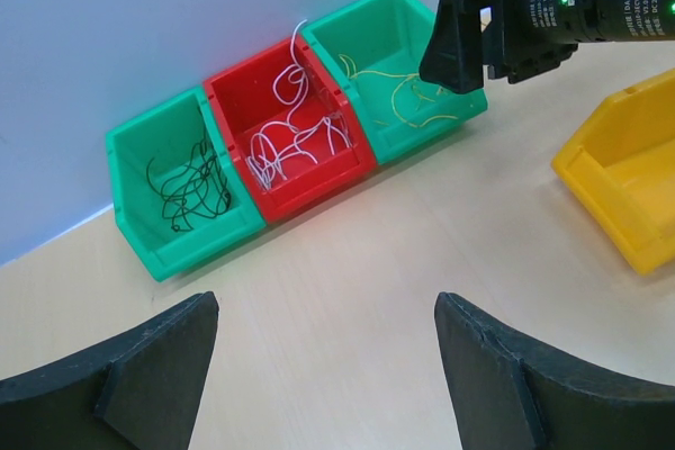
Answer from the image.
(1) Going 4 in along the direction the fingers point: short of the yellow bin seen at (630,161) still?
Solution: yes
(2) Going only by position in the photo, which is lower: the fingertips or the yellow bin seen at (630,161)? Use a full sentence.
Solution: The fingertips are lower in the photo.
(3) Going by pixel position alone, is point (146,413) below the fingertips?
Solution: Yes.
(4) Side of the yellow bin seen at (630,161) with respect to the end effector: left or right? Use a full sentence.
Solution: To reach the yellow bin seen at (630,161), the hand has to go right.
